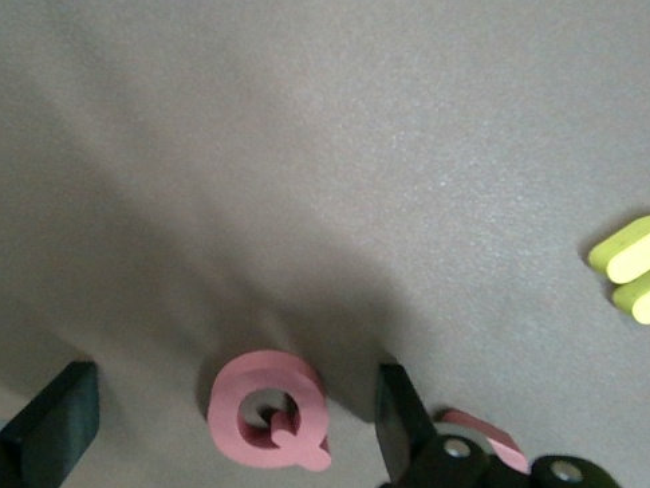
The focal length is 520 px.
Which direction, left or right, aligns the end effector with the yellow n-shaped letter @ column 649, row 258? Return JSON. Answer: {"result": "right"}
